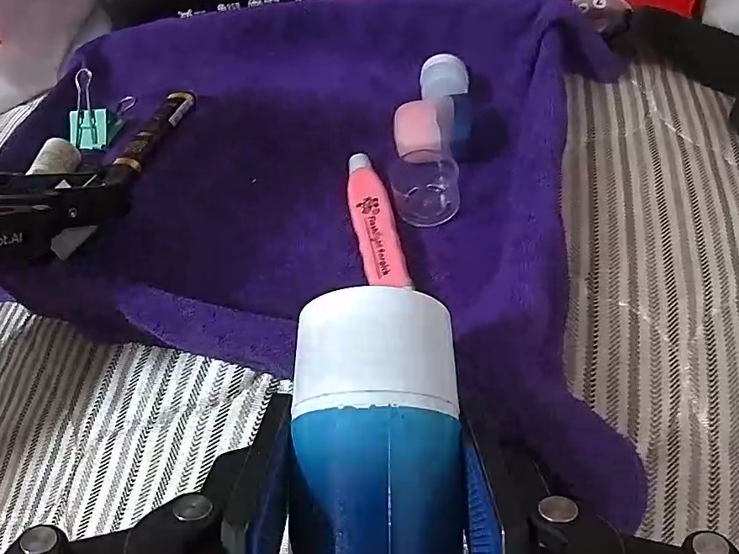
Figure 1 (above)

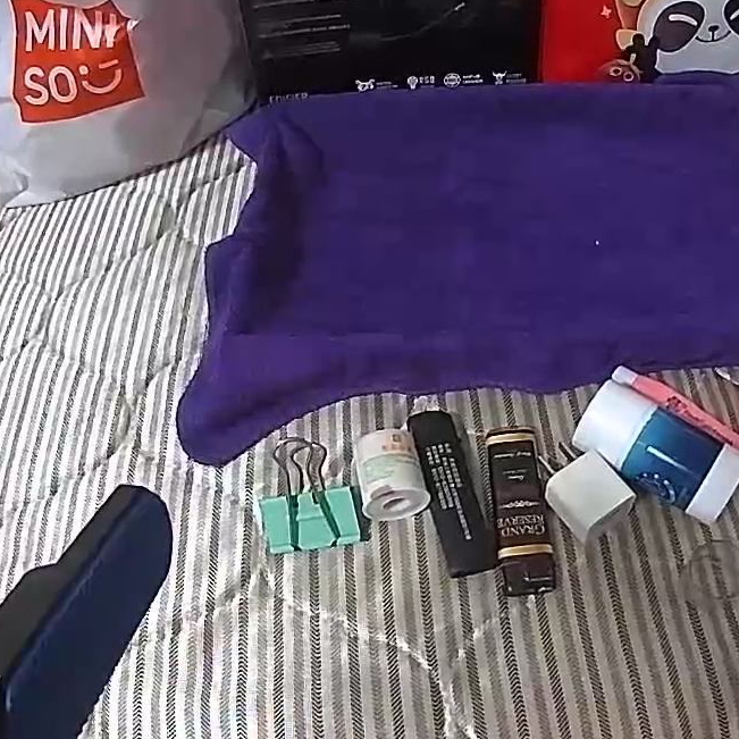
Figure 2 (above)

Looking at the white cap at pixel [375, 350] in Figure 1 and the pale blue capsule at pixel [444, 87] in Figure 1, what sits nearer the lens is the white cap.
